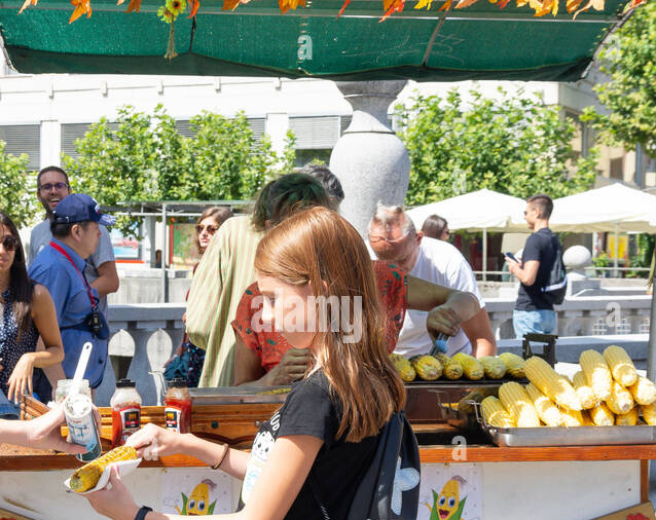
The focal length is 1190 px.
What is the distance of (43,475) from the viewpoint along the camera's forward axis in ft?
10.1

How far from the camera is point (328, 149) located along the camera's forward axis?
120 ft

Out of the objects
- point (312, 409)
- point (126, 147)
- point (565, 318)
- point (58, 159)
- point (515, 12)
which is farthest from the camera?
point (58, 159)

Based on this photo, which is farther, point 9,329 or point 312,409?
point 9,329

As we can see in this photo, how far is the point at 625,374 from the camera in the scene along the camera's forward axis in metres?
3.36

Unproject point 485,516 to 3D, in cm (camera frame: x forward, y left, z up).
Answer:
(317, -43, -69)

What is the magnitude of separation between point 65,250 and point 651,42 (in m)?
29.1

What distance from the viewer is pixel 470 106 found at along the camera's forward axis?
105ft

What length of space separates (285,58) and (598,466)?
116 inches

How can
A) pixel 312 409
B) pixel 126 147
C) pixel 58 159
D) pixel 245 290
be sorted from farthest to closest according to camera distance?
pixel 58 159, pixel 126 147, pixel 245 290, pixel 312 409

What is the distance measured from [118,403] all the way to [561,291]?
836cm

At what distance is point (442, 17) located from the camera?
510cm

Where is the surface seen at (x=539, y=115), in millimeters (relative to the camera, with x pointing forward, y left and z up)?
(30248, -5259, 3572)

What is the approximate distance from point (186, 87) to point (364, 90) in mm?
33406

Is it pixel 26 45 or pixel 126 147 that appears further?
pixel 126 147

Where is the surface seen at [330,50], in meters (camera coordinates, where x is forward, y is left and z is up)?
(5.46, -0.01, 0.93)

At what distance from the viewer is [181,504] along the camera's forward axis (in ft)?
10.3

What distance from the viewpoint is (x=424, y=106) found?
29.7 m

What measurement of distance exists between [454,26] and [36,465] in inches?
118

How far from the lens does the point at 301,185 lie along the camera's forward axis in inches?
163

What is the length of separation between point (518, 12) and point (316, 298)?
3003 millimetres

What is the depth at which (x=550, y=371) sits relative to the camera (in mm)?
3725
